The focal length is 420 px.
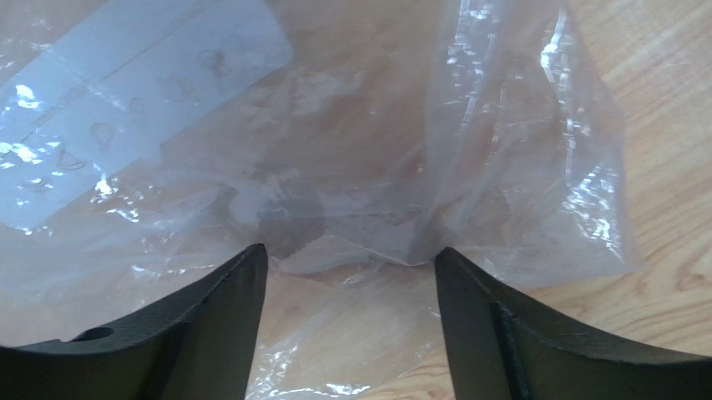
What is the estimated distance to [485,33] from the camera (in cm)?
11.7

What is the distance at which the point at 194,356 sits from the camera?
8.2 centimetres

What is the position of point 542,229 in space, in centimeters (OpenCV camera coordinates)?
(6.3, 1.0, 14.2)

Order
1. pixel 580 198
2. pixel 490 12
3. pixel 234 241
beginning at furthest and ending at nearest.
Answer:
1. pixel 234 241
2. pixel 580 198
3. pixel 490 12

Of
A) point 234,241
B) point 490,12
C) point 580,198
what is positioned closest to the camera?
point 490,12

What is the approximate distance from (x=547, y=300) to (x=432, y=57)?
99 mm

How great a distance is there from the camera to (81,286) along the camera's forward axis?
179 mm

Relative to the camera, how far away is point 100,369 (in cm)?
5.2

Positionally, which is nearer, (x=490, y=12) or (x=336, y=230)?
(x=490, y=12)

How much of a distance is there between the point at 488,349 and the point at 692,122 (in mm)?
93

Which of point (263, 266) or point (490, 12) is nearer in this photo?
point (490, 12)

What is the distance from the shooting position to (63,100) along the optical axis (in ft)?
0.459

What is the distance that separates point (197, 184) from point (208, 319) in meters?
0.071

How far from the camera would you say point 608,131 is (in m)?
0.125

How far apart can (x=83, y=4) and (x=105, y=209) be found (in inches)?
2.80

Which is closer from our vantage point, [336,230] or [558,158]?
[558,158]

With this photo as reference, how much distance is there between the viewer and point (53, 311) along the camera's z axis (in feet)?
0.617

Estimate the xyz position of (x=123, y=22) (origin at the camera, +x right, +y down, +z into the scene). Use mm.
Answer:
(-70, -54, 127)

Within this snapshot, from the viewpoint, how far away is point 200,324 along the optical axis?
0.085 metres

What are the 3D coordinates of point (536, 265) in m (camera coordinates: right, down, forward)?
(0.064, 0.023, 0.148)

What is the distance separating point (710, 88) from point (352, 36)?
0.102 m

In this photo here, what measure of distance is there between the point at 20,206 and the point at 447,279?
16.5 cm

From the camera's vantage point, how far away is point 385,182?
0.140 m
